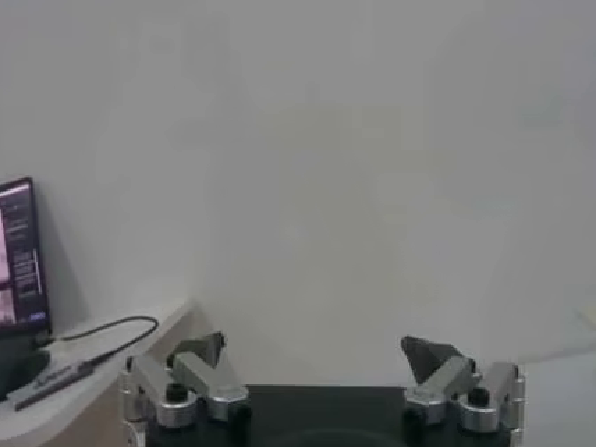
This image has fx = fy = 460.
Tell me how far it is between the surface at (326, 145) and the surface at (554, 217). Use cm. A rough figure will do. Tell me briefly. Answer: ~32 cm
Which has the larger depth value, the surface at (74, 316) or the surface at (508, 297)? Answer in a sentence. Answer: The surface at (74, 316) is further away.
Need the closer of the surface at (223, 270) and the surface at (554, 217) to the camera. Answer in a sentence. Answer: The surface at (554, 217) is nearer.
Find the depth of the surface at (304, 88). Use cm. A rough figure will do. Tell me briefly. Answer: Somewhere near 67 cm.
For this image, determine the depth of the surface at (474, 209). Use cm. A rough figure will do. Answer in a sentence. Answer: It's roughly 63 cm from the lens.
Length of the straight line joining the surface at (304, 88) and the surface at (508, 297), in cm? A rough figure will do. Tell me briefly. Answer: Straight line: 41 cm.
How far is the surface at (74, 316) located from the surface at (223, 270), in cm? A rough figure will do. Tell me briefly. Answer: Looks like 29 cm.
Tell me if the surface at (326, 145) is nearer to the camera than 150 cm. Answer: Yes
